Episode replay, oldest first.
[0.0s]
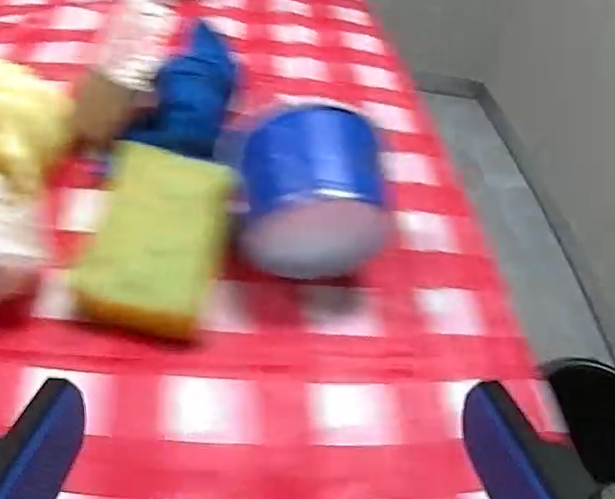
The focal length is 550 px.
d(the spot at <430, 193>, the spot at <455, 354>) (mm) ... 118
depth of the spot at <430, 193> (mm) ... 345
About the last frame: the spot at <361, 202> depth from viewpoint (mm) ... 236
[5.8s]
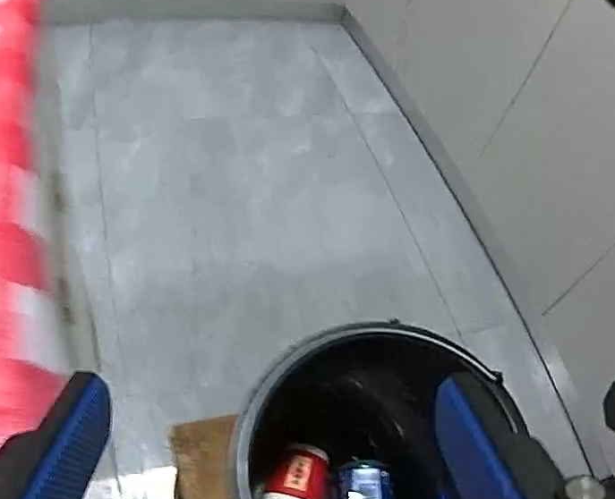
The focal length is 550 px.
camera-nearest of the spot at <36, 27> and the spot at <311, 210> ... spot at <36, 27>
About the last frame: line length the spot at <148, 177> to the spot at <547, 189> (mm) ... 985
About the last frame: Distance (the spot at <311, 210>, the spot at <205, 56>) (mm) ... 694
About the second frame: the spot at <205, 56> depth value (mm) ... 1694
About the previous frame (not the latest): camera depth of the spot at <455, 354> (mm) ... 267
